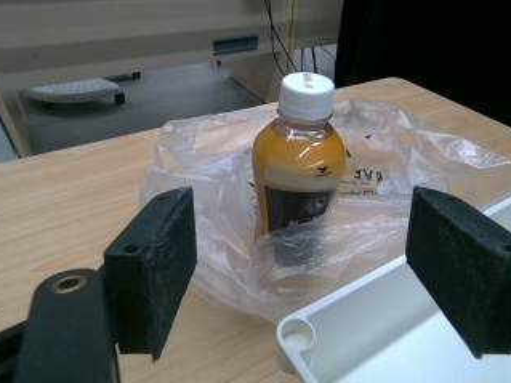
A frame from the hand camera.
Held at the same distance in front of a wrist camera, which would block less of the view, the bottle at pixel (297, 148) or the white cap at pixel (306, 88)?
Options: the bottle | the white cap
the white cap
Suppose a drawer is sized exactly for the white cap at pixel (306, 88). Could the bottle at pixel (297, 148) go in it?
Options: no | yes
no
